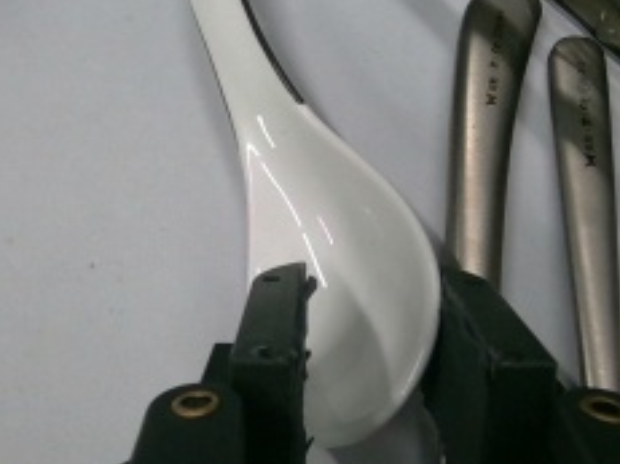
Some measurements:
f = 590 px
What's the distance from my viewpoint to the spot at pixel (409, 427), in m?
0.107 meters.
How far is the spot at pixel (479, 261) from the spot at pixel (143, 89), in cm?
9.4 centimeters.
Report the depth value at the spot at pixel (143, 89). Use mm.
152 millimeters.
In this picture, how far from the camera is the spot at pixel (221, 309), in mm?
123 millimeters.
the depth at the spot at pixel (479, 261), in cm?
12.0 centimeters.
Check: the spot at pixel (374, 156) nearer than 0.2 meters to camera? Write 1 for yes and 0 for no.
1
